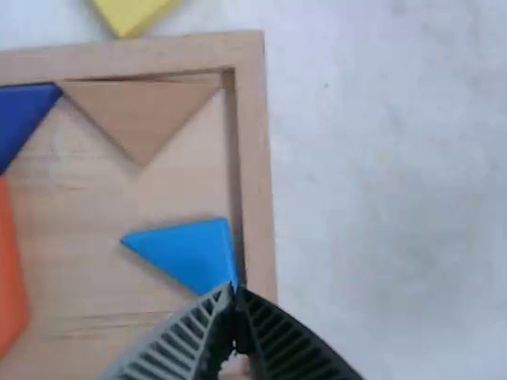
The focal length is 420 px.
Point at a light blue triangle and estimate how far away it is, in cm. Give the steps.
Pixel: (189, 254)
Edge pixels: (174, 225), (185, 286)
Apparent span = sqrt((185 - 174)**2 + (286 - 225)**2) = 62 px
Real span ~ 2.0 cm
Distance = focal length * real span / apparent span = 420 * 2.0 / 62 = 13.5 cm
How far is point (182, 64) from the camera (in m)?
0.123
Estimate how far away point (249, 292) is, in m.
0.119
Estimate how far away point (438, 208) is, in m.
0.139
